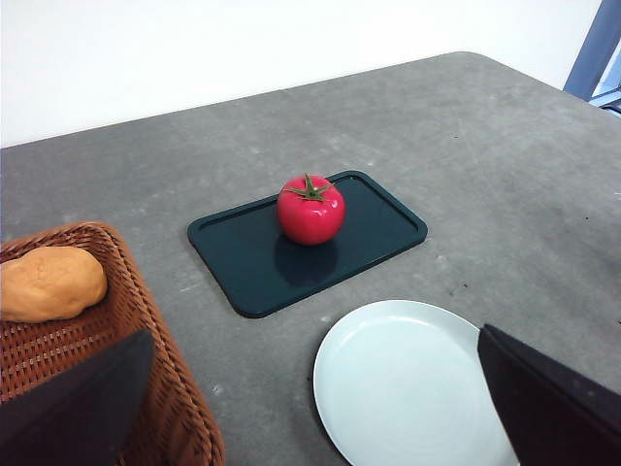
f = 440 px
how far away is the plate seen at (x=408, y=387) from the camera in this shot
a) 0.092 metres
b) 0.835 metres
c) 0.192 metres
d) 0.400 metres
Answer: d)
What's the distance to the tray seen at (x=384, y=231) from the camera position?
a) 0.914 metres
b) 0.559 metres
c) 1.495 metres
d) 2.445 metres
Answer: b)
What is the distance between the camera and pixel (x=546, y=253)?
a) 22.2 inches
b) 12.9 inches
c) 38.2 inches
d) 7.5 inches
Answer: a)
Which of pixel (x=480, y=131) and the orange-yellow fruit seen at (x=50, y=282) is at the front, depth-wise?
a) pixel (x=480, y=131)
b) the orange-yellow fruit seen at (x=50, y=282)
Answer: b)
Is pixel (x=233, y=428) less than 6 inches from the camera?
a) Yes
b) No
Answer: b)
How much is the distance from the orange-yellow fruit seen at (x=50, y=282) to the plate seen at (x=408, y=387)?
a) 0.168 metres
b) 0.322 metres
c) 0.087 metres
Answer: b)
